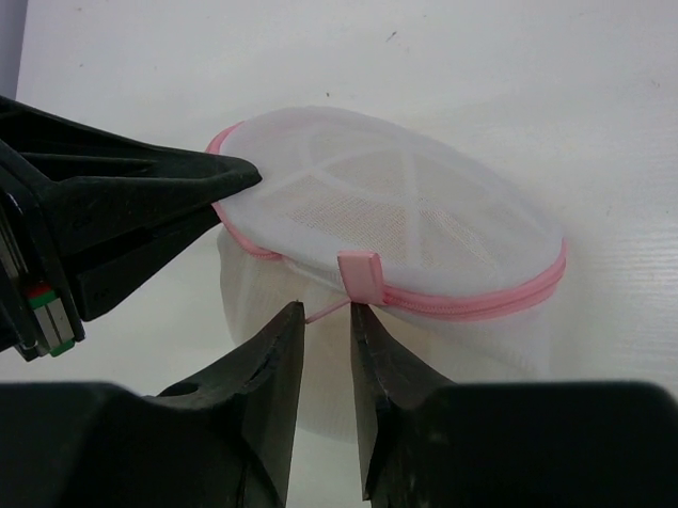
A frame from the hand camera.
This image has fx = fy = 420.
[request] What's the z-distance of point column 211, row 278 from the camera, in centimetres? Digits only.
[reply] 34.1
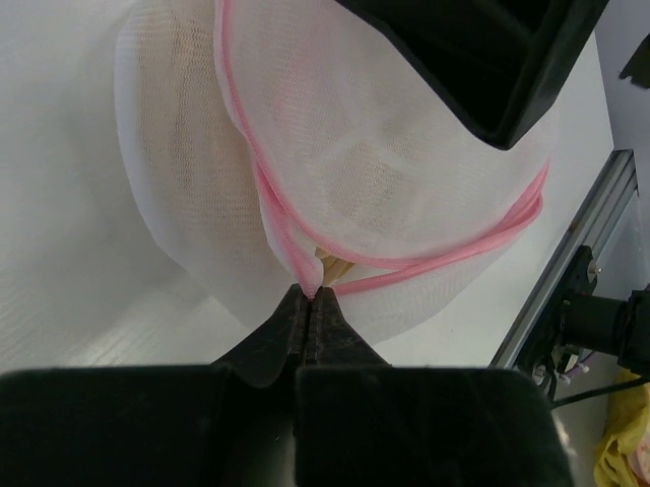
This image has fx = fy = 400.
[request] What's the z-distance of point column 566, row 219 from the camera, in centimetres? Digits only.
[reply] 47.9
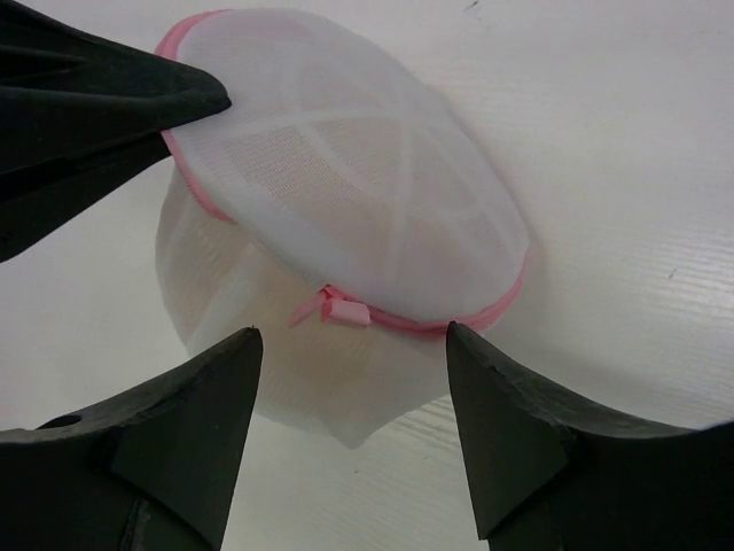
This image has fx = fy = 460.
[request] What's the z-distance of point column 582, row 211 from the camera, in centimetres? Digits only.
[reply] 22.1
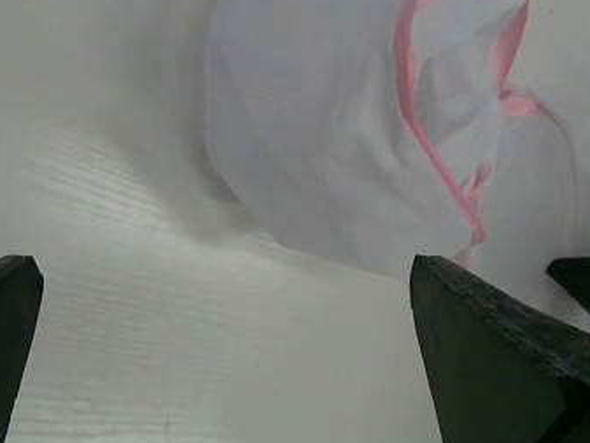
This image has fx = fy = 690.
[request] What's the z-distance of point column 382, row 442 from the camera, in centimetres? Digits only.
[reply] 41.7
